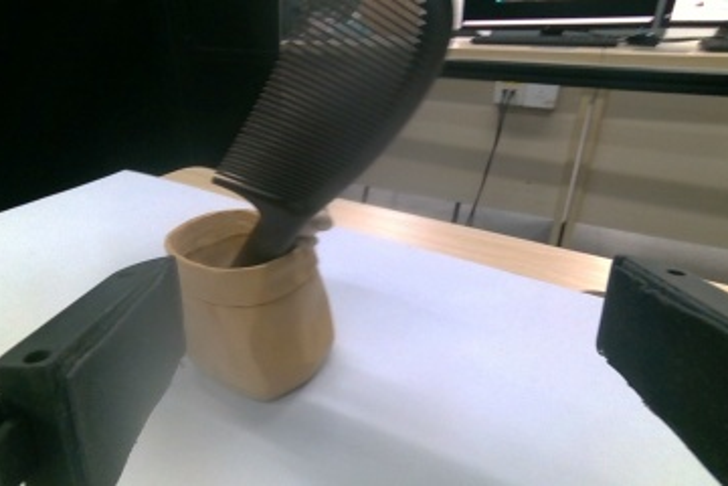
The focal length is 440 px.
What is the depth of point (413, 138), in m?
1.50
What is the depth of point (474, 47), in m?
1.30
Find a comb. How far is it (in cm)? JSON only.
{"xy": [356, 69], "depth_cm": 15.0}
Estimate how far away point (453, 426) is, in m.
0.21
